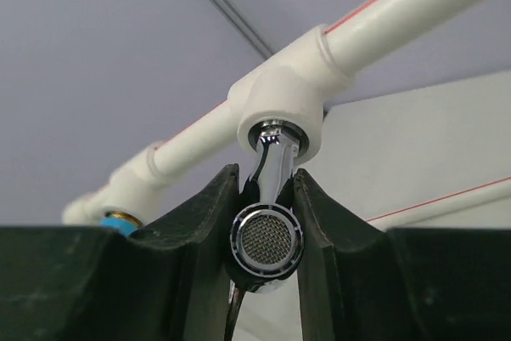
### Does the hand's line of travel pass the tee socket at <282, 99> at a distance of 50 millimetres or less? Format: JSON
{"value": true}

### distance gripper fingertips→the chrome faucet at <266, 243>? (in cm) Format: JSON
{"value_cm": 5.2}

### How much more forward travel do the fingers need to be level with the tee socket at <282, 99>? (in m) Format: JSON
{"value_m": 0.023}

